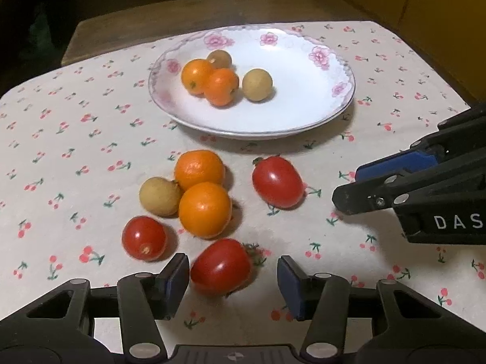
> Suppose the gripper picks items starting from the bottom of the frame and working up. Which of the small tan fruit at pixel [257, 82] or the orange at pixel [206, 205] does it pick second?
The small tan fruit.
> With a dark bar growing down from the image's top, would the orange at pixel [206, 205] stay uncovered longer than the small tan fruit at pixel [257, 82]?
Yes.
